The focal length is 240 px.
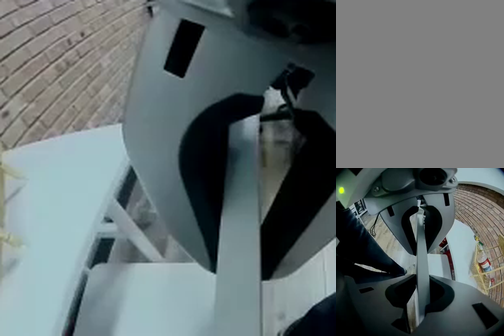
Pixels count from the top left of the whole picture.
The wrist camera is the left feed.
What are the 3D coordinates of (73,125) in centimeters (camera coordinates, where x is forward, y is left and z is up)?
(105.2, 38.4, 17.9)

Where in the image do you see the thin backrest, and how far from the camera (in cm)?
(239, 302), 6.3 cm

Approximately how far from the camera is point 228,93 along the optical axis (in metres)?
0.090

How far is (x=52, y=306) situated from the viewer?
0.668 feet

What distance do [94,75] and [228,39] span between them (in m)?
1.228

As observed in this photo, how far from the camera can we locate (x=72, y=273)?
22.4 centimetres

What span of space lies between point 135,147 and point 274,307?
0.868 metres

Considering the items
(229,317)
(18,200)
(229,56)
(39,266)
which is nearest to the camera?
(229,317)

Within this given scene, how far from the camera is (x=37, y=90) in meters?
0.894

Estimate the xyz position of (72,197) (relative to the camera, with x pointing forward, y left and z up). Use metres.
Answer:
(0.301, 0.116, -0.031)

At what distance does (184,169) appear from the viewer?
0.364 ft

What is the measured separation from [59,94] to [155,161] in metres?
1.008

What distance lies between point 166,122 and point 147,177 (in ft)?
0.090

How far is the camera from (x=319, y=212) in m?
0.094

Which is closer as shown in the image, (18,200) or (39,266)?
(39,266)

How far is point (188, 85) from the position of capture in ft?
0.311

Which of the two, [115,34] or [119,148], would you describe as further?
[115,34]

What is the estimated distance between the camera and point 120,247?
113.4cm
